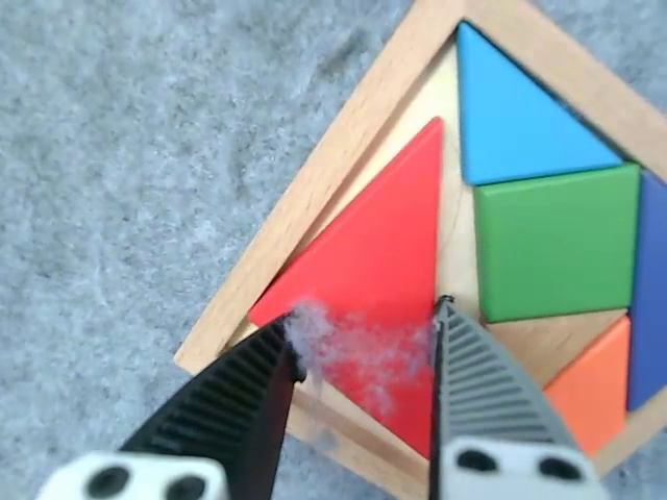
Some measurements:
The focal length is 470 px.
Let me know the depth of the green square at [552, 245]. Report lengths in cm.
10.7

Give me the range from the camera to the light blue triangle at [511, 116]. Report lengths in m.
0.100

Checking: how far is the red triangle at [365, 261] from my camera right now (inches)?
4.5

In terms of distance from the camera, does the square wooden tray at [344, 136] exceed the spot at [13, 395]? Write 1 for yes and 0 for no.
0

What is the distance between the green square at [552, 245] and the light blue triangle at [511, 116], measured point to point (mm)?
31

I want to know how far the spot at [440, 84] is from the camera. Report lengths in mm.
104

